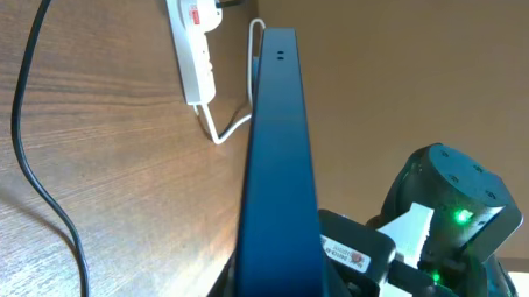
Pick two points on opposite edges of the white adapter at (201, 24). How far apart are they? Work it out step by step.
Real span: about 6.7 cm
Opposite edges: (171, 30), (220, 21)
Span in the image = sqrt((220 - 171)^2 + (30 - 21)^2) = 50 px
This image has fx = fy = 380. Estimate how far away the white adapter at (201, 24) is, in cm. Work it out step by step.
Depth = focal length * real span / span in the image = 380 * 6.7 / 50 = 50.9 cm
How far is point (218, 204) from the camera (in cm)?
62.2
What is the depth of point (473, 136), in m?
0.854
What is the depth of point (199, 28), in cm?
49.5
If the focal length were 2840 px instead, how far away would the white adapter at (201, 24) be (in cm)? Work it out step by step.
Depth = focal length * real span / span in the image = 2840 * 6.7 / 50 = 380.6 cm
